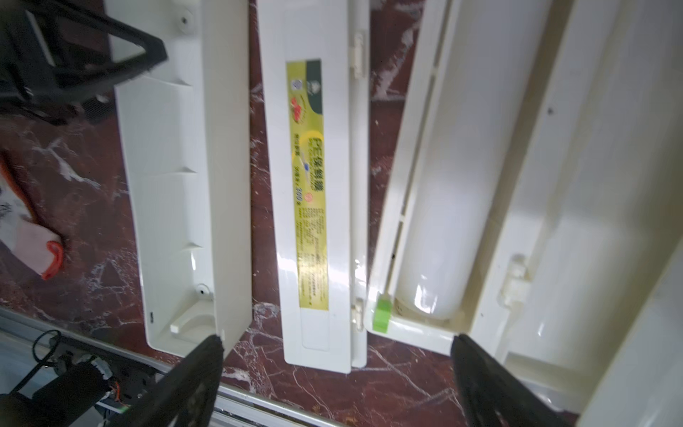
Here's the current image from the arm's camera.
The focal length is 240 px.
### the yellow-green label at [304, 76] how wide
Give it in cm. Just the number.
3.0

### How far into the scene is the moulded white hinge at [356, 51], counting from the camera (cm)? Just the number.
18.9

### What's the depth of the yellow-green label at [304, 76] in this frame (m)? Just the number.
0.195

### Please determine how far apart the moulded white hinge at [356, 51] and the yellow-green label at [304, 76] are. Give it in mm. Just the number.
45

